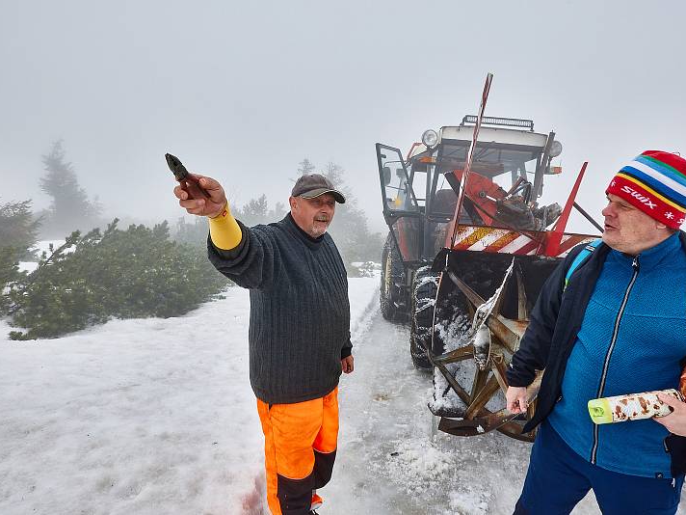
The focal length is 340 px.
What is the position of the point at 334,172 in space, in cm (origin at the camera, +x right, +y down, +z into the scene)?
(-74, -790, 3161)

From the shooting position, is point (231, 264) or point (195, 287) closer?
point (231, 264)

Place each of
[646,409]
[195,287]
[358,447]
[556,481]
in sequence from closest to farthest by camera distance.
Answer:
[646,409] → [556,481] → [358,447] → [195,287]

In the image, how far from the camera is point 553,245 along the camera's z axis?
3474mm

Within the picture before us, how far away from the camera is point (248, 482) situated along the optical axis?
2.32m

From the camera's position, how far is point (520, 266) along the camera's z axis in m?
3.40

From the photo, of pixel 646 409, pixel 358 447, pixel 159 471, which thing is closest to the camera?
pixel 646 409

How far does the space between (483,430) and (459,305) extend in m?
1.31

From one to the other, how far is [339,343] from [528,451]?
2099 mm

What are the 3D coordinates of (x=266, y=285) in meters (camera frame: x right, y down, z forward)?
(-0.37, 0.14, 1.68)

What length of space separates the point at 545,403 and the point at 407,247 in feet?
14.7

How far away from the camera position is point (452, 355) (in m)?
2.94

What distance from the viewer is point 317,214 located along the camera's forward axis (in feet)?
6.24

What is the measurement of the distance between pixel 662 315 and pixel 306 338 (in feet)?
4.93

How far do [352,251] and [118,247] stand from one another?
13.5 m

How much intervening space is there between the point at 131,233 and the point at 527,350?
8841 mm

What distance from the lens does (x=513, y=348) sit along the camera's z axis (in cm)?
220

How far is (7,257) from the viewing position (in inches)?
198

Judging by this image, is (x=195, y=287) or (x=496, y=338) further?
(x=195, y=287)

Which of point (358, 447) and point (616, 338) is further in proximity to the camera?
point (358, 447)

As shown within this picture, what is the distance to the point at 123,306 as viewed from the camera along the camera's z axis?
5.92 meters

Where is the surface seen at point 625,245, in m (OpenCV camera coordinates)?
(1.10, -0.05, 1.31)

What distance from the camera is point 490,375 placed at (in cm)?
272
